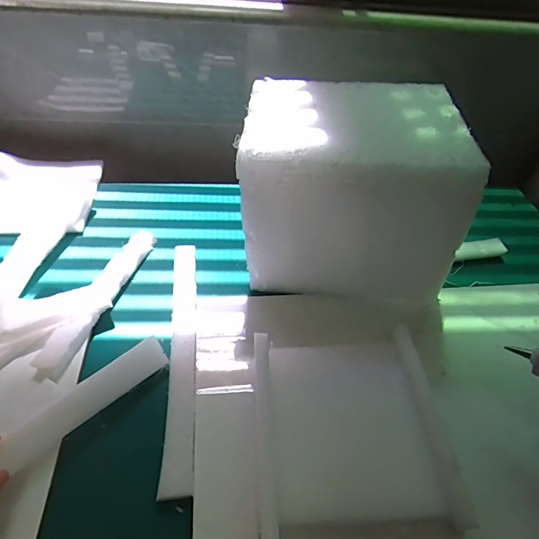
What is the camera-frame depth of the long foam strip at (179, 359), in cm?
46.1
